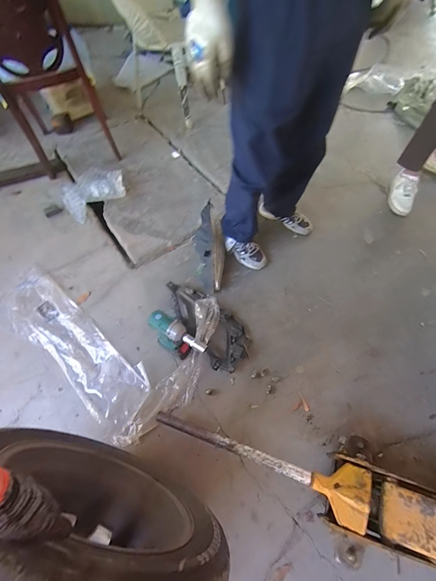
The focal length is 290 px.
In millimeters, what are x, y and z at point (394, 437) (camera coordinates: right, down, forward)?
(608, 506, 984)

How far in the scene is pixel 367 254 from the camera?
1.342 metres

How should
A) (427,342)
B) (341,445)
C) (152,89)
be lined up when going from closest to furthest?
(341,445)
(427,342)
(152,89)

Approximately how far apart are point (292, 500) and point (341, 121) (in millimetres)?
2079

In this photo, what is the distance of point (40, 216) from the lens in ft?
4.765

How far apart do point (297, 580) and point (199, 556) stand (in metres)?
0.562

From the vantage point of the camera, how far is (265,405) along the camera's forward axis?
102.6cm

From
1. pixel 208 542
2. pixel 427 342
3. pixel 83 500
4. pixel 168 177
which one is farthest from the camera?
pixel 168 177

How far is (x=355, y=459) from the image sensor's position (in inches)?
32.07

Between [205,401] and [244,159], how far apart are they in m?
0.835

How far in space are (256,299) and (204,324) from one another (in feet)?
0.827

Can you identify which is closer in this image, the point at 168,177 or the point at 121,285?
the point at 121,285

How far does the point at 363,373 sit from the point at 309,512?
50.6 centimetres

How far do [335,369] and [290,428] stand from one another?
28.1 centimetres

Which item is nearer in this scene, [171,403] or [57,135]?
[171,403]

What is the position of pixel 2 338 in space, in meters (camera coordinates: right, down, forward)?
(-0.868, 0.191, 1.151)

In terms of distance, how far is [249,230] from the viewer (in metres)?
1.183

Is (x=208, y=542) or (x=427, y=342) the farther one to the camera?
(x=427, y=342)

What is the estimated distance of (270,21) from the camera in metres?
0.610

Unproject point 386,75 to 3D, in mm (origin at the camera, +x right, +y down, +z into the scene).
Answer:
(1227, -1565, 2084)

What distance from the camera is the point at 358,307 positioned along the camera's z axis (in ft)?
3.954

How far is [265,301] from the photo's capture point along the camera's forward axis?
1207mm

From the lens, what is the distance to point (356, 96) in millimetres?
1930
